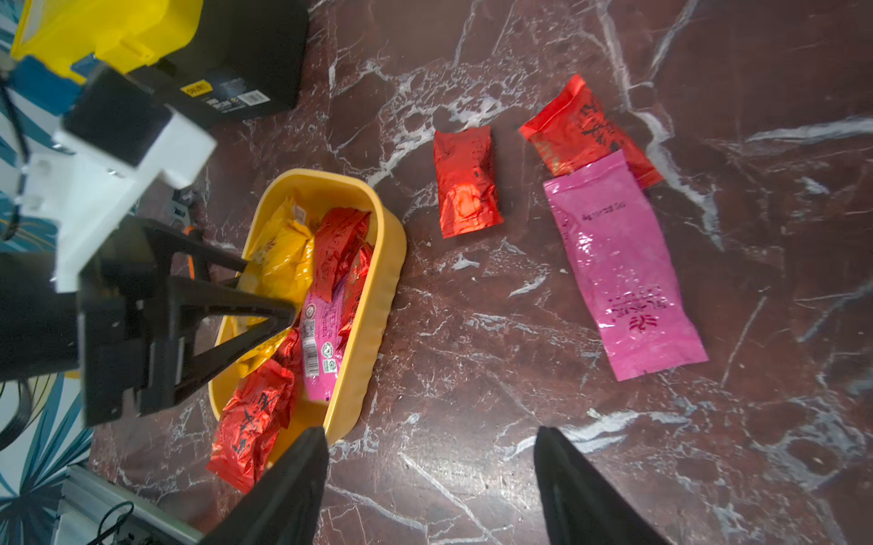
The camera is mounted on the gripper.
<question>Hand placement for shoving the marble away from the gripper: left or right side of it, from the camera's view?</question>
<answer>left</answer>
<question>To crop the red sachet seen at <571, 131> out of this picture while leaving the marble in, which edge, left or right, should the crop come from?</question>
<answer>left</answer>
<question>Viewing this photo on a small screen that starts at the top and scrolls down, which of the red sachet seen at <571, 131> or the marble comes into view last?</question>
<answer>the marble</answer>
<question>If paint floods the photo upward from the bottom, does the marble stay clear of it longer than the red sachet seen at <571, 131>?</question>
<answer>no</answer>
